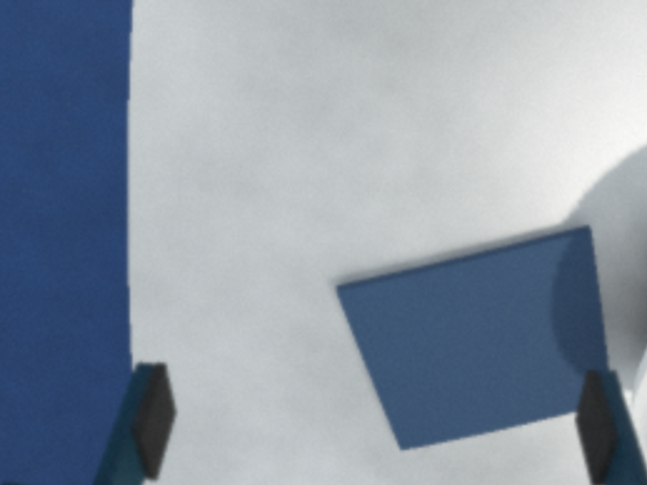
Input: Can you tell me which is farther away, the tile seen at <480, 338> or the point at <103, 276>?
Output: point at <103, 276>
Input: Judging from the image, how far is the tile seen at <480, 338> from the point at <465, 351>? (in cm)
Output: 0.8
Input: Please report the distance between the lens and the point at <123, 163>. (in cm)
Output: 102.7
Input: Can you estimate how far the point at <460, 63> is from the point at <6, 308>? (in cm)
Output: 115.0
Input: Let me know the depth of the point at <8, 361>. (in cm)
Output: 126.9
Input: ok so the point at <593, 88> and the point at <465, 351>, which one is further away from the camera in this shot
Output: point at <465, 351>
Input: What distance separates the point at <6, 308> from the camera? (in cm)
Output: 119.8
